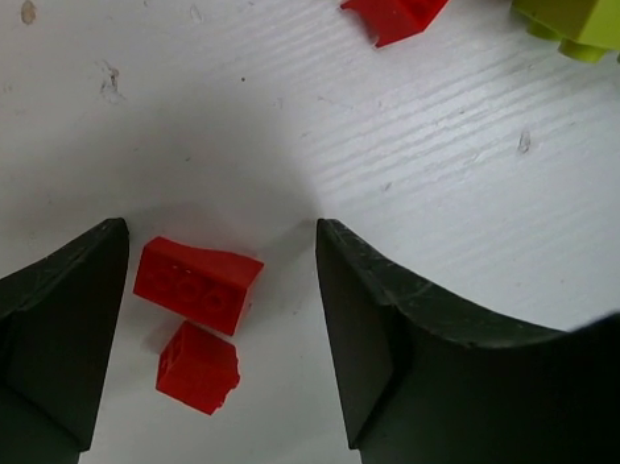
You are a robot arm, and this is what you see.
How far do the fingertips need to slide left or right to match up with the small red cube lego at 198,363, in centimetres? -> Left: 0.6 centimeters.
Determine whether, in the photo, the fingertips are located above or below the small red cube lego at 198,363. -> Above.
